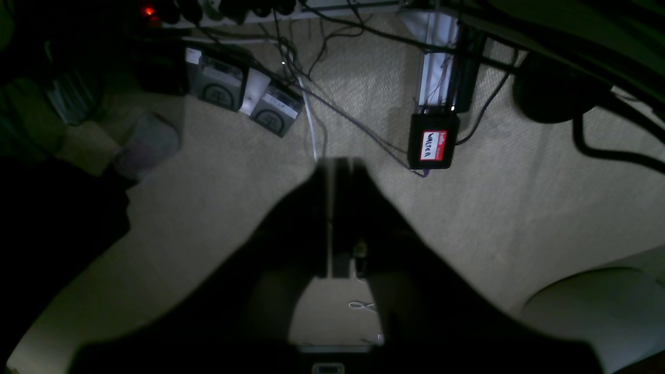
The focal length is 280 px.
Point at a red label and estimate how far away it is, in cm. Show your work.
Location: (433, 145)
Endpoints: (431, 160), (435, 130)
Apparent size = sqrt((435 - 431)^2 + (160 - 130)^2) = 30 px
True size ≈ 6.9 cm
Depth = focal length * true size / apparent size = 280 * 6.9 / 30 = 64.4 cm
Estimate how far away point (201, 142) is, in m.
0.72
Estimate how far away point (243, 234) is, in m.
0.87
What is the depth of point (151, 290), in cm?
104.5
